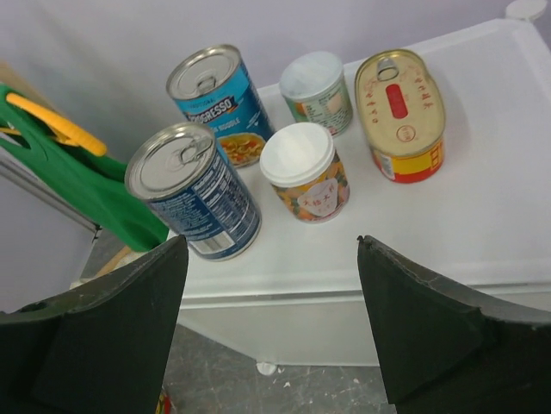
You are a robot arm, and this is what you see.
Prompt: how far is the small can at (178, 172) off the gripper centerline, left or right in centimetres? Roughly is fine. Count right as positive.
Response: -7

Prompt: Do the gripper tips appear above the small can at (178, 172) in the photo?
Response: no

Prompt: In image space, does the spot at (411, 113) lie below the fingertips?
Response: no

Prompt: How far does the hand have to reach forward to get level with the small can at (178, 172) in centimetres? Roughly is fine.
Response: 11

